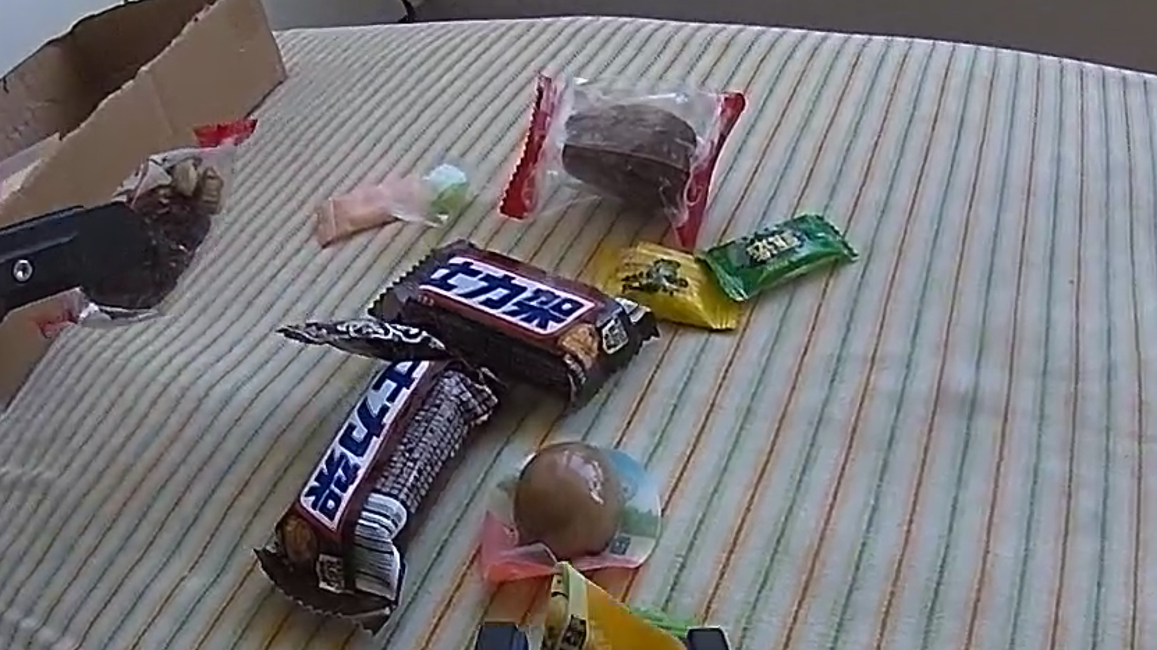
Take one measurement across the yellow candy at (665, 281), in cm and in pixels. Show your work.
Actual size: about 4.2 cm
Edge pixels: (604, 261), (739, 306)
Apparent size = sqrt((739 - 604)^2 + (306 - 261)^2) = 142 px
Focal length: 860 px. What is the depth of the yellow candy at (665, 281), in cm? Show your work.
Depth = focal length * actual size / apparent size = 860 * 4.2 / 142 = 25.4 cm
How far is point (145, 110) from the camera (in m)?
0.317
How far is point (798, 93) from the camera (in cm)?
31.3
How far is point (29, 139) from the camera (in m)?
0.410
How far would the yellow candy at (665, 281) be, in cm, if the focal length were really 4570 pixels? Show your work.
Depth = focal length * actual size / apparent size = 4570 * 4.2 / 142 = 135.2 cm
